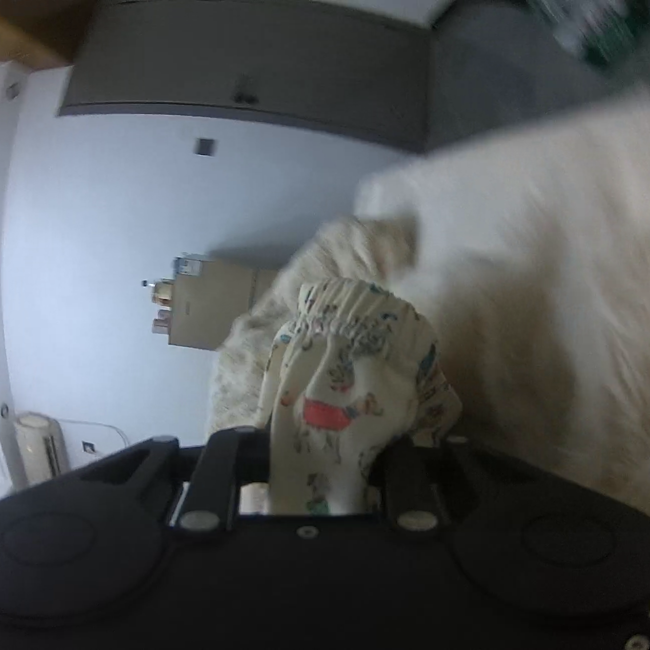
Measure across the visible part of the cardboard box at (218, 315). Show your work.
Real size ~ 35.9 cm
Endpoints: (214, 349), (226, 263)
Apparent size = sqrt((226 - 214)**2 + (349 - 263)**2) = 87 px
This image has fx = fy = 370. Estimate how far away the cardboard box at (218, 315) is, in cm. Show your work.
Depth = focal length * real size / apparent size = 370 * 35.9 / 87 = 152.7 cm
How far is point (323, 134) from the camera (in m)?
1.78
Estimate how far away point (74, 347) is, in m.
1.98
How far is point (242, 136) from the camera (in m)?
1.76
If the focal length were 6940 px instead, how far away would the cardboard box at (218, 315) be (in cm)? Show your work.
Depth = focal length * real size / apparent size = 6940 * 35.9 / 87 = 2863.7 cm
